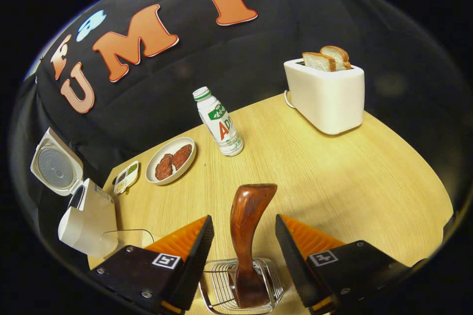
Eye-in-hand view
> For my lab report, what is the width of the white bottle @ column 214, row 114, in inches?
2.2 inches
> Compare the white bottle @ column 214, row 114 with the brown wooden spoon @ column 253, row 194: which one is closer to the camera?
The brown wooden spoon
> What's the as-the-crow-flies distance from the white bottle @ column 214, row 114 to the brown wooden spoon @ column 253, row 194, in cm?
25.4 centimetres
